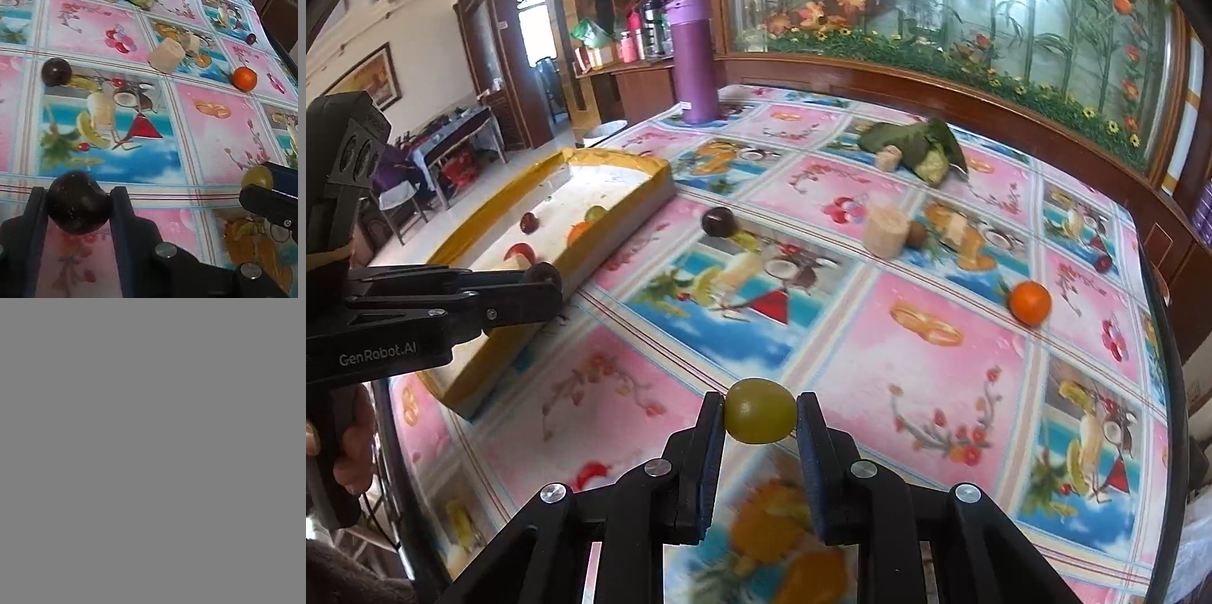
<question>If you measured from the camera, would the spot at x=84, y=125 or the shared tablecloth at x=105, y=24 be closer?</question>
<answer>the spot at x=84, y=125</answer>
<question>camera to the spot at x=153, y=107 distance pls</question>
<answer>281 millimeters</answer>
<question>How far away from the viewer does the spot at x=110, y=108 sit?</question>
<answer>256 millimeters</answer>
